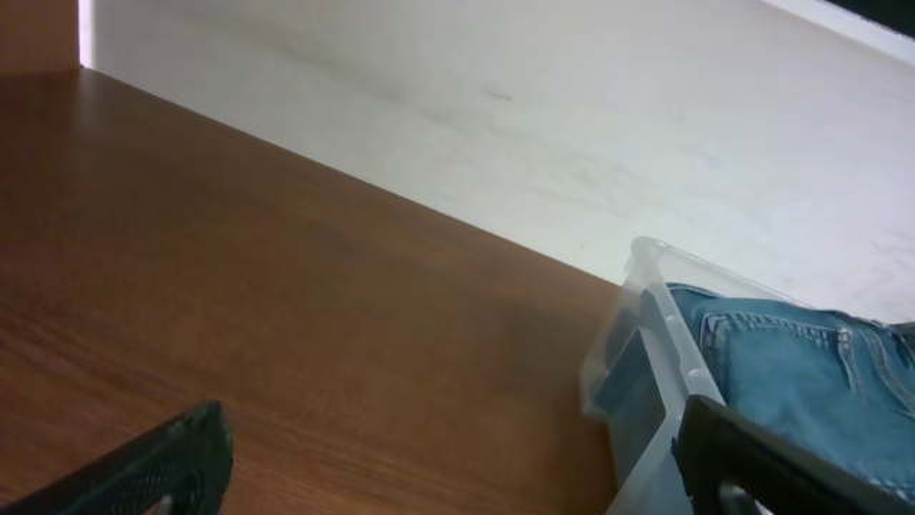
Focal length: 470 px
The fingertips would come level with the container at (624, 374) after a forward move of 0.227 m.
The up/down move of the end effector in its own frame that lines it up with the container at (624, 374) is 0.178 m down.
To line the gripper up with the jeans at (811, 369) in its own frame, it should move 0.236 m right and 0.132 m down.
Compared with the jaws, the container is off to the right.
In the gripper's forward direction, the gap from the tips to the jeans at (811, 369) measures 0.176 m.
